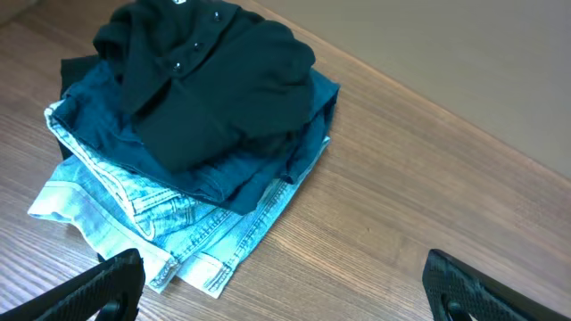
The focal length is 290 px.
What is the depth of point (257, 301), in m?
0.34
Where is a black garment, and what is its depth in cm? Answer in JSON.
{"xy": [211, 63], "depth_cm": 29.8}
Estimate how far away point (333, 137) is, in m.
0.46
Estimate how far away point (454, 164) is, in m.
0.50
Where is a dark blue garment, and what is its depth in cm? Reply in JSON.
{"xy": [227, 182], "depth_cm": 28.2}
